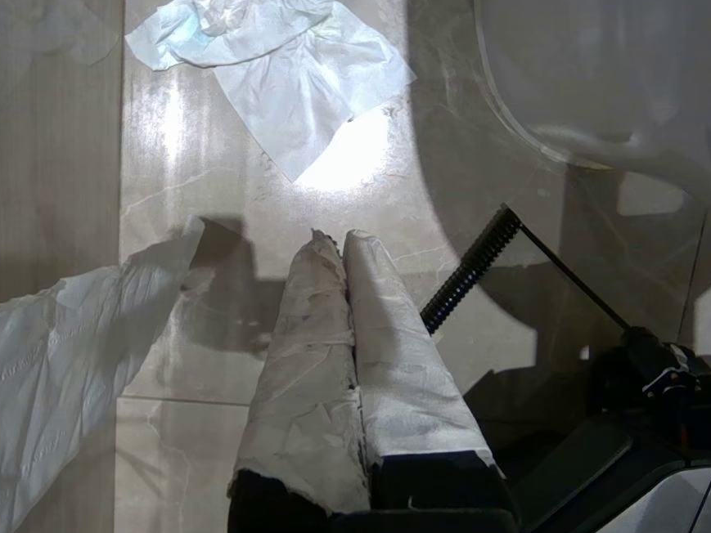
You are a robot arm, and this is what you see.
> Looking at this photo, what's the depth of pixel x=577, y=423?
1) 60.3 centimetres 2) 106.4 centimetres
1)
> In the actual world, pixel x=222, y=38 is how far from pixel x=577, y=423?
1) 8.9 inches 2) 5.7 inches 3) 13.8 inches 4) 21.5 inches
4)
